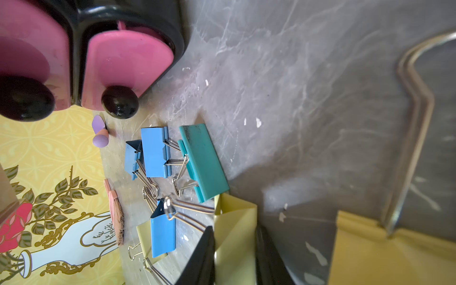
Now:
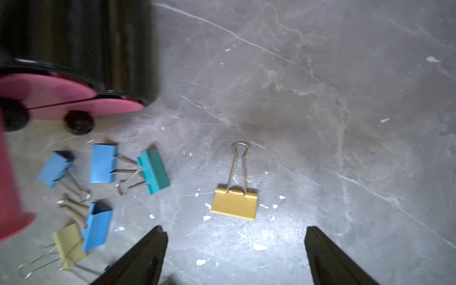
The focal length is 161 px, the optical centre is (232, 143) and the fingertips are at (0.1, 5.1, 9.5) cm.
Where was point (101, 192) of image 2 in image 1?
[165, 187]
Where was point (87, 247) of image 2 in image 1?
[155, 254]
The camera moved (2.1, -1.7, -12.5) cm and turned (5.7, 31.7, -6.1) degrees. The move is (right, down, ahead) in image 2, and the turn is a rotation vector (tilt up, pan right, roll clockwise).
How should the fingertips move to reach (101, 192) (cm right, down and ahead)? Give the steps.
Same point in image 1: (165, 187)
Lens distortion: small
With the camera's turn undone = (165, 187) rotated by (-5.7, -31.7, 6.1) degrees = (-11, 219)
Shift in x = -11 - 101 = -112 px
Pixels from centre = -11 - 232 = -243 px
Depth = (focal length × move right - pixels from centre × move ahead) / shift = (161 × 2.1 - (-243) × (-12.5)) / (-112) = (338.1 - 3037.5) / (-112) = -2699.4 / (-112) = 24.1 cm
Right of the camera ≈ -19.8 cm
Down from the camera ≈ 7.0 cm
From the fingertips = (right, down, depth) - fingertips = (-19.8, 7.0, 24.1) - (0.1, 5.1, 9.5) = (-19.9, 1.9, 14.6) cm
Would the fingertips close on that exact spot? no
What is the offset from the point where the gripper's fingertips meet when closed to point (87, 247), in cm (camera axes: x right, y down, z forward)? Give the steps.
Same point in image 1: (155, 254)
Lens distortion: small
With the camera's turn undone = (155, 254) rotated by (-5.7, -31.7, 6.1) degrees = (-76, 358)
Shift in x = -76 - 87 = -163 px
Pixels from centre = -76 - 232 = -308 px
Depth = (focal length × move right - pixels from centre × move ahead) / shift = (161 × 2.1 - (-308) × (-12.5)) / (-163) = (338.1 - 3850) / (-163) = -3511.9 / (-163) = 21.5 cm
Right of the camera ≈ -19.5 cm
Down from the camera ≈ 13.0 cm
From the fingertips = (right, down, depth) - fingertips = (-19.5, 13.0, 21.5) - (0.1, 5.1, 9.5) = (-19.6, 7.9, 12.0) cm
Would the fingertips close on that exact spot? no
